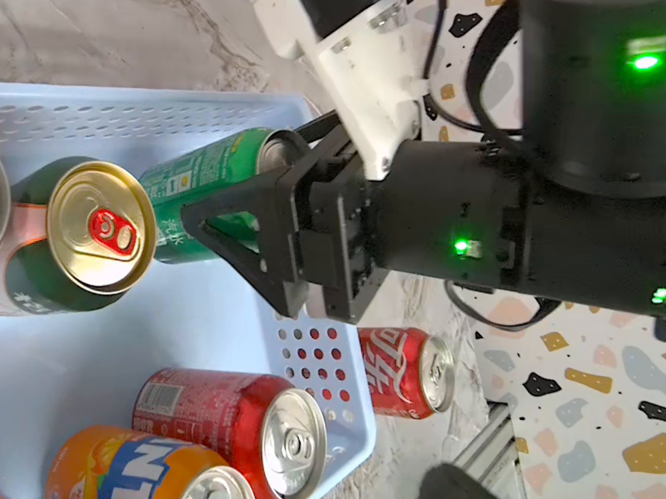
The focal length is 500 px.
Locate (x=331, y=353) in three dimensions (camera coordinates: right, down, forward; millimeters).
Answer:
(-5, 74, 408)

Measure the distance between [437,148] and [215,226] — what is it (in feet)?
0.35

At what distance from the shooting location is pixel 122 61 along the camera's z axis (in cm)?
34.1

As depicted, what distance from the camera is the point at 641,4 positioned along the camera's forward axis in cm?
14.7

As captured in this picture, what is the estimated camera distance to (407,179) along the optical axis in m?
0.23

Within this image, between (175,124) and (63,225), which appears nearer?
(63,225)

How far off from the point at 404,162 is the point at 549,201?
0.05 metres

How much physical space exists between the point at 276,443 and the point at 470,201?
14.9 centimetres

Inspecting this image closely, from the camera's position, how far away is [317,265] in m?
0.22

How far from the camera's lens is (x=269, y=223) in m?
0.22

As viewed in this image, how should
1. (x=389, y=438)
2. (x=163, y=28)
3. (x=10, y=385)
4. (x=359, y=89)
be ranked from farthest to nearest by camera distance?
(x=389, y=438)
(x=163, y=28)
(x=10, y=385)
(x=359, y=89)

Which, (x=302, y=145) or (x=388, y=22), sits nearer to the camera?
(x=388, y=22)

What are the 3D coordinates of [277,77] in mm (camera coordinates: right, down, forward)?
(-55, -161, 501)

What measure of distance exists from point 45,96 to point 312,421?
217mm

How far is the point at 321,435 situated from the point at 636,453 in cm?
63.5

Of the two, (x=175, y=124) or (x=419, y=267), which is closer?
(x=419, y=267)

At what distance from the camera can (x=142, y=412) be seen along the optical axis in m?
0.31

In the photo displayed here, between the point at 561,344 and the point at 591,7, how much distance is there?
72.3 centimetres

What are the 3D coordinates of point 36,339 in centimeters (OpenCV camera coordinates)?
(-17.3, 5.2, 26.7)

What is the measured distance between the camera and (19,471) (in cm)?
25.3

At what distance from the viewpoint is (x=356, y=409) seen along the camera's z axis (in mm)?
405

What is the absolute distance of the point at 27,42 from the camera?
10.95 inches

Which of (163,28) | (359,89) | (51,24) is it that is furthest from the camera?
(163,28)
